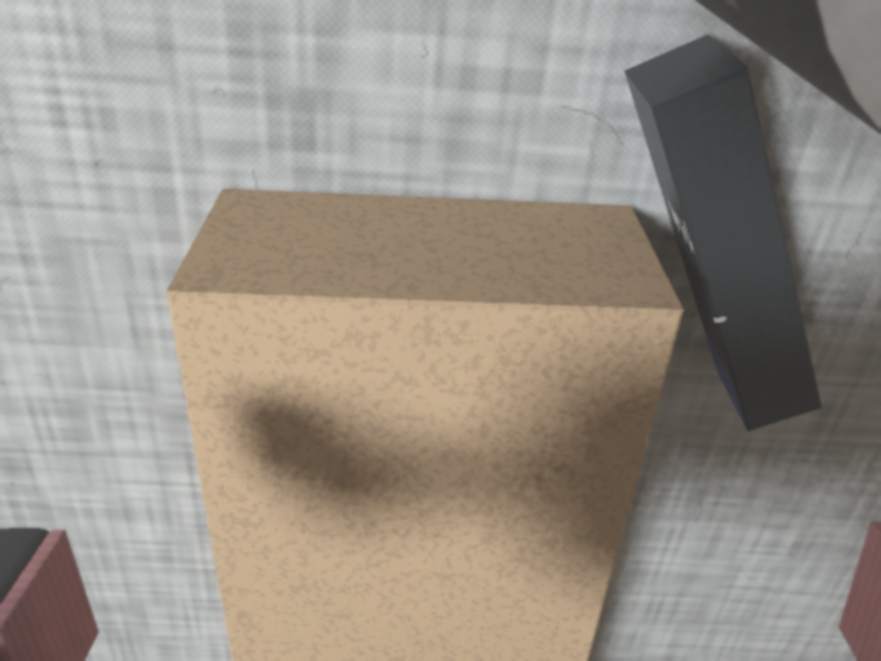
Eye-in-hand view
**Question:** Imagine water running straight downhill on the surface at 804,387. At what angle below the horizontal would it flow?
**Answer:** 0 deg

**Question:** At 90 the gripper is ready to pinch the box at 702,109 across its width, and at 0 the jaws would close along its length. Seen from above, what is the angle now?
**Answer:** 67 deg

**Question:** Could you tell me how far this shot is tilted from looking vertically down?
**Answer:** 34 deg

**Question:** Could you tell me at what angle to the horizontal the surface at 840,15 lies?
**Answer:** 90 deg

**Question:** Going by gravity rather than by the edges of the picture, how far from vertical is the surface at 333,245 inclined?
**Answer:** 0 deg

